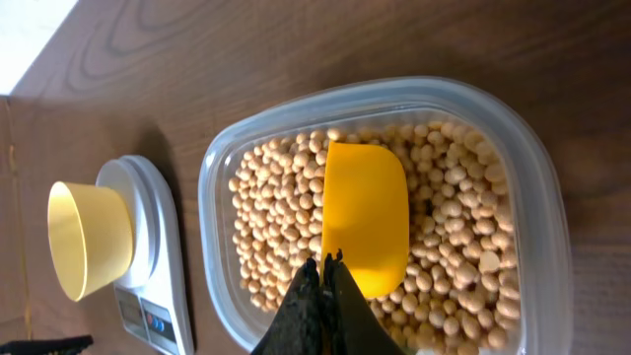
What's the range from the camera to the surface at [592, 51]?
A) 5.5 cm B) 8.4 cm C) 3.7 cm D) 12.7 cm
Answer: D
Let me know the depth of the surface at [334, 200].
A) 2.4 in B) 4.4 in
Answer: B
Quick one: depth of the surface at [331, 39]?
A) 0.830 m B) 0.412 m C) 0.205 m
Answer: C
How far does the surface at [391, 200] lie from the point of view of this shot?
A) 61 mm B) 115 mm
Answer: B
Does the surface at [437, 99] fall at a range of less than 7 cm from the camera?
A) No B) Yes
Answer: A
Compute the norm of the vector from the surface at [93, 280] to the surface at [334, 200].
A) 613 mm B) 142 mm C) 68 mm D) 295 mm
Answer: D
